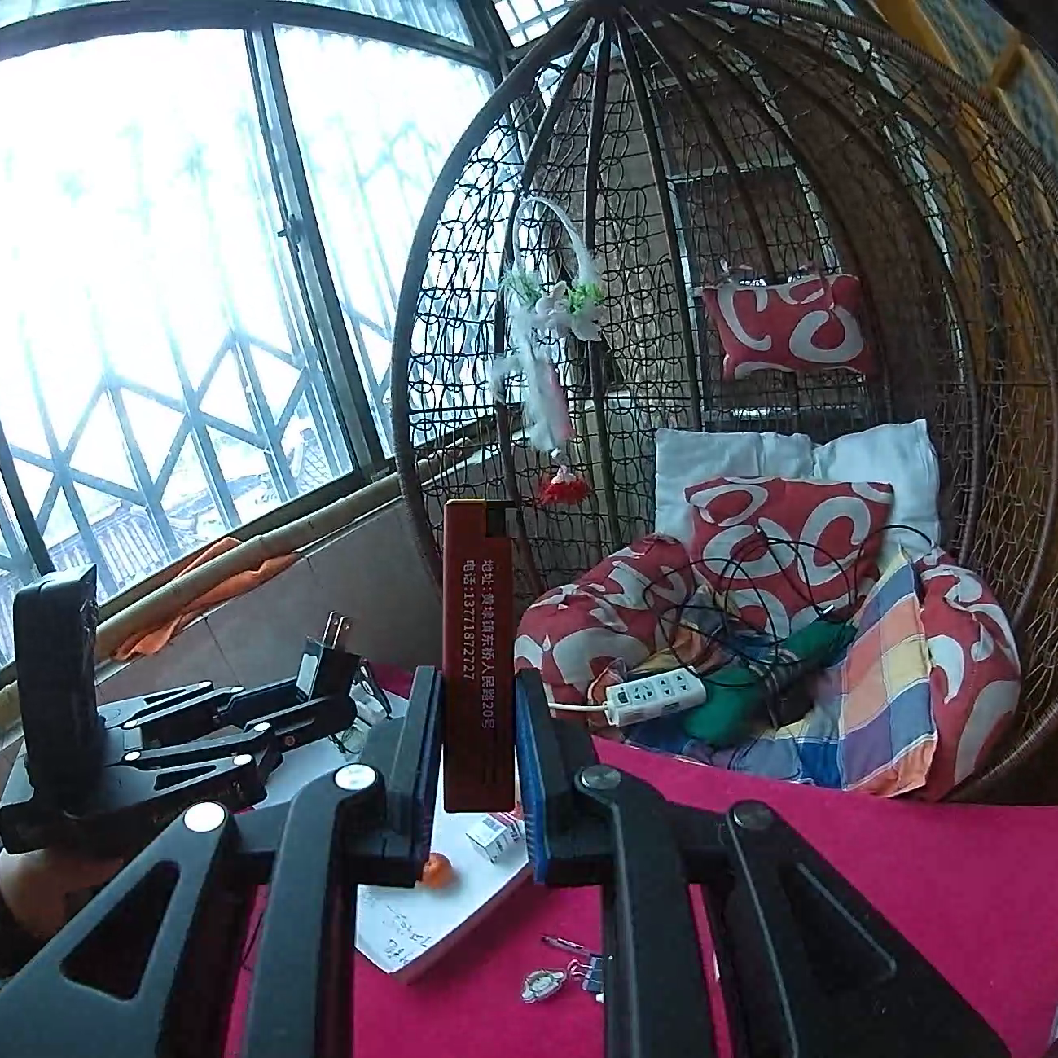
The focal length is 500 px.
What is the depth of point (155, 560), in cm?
78.0
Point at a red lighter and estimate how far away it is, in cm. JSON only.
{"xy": [478, 656], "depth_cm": 11.7}
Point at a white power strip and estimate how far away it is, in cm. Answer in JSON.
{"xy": [653, 696], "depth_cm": 58.8}
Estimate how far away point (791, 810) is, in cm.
38.7
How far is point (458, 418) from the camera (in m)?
0.785
